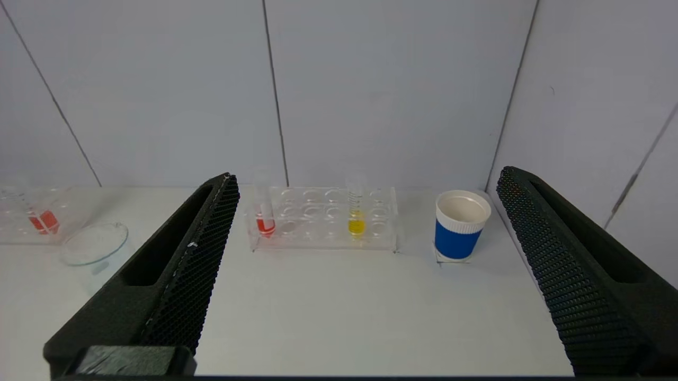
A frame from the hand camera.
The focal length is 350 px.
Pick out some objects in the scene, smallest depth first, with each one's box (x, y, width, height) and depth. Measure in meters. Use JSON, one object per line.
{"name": "clear glass beaker", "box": [61, 222, 72, 74], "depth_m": 0.422}
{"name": "blue and white cup", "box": [434, 190, 58, 72], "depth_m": 0.503}
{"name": "tube with red liquid", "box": [253, 170, 22, 68], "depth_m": 0.549}
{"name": "tube with yellow liquid", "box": [346, 173, 19, 65], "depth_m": 0.689}

